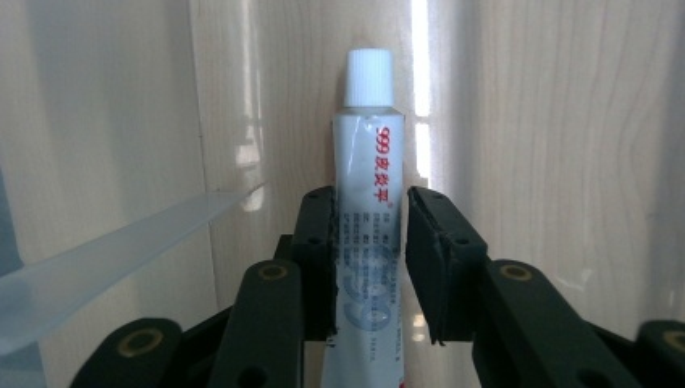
<question>What's the grasp width for the ribbed white cap at x=369, y=60 in centimeters? No need to be exact. Leave out the unit.</question>
<answer>1</answer>
